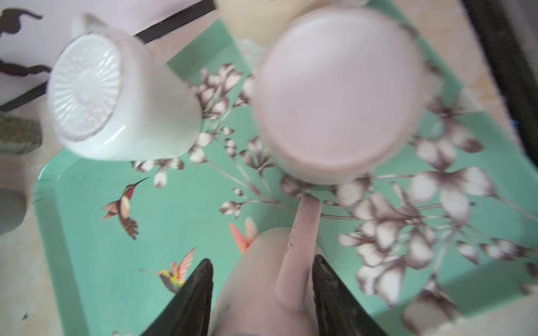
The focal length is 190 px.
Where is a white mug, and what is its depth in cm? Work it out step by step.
Position in the image: (126, 111)
Edge pixels: (95, 159), (150, 52)
Size in the image = √((150 − 95)² + (159 − 52)²) = 120 px
Actual size ≈ 8.3 cm
Depth = focal length × actual size / size in the image = 190 × 8.3 / 120 = 13.1 cm
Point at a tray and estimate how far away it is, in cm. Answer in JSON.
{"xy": [432, 259], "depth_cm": 14.5}
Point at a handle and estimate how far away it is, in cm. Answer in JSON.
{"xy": [87, 21], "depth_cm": 15.5}
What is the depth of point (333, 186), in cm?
16.7
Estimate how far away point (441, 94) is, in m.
0.15
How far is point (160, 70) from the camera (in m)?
0.14
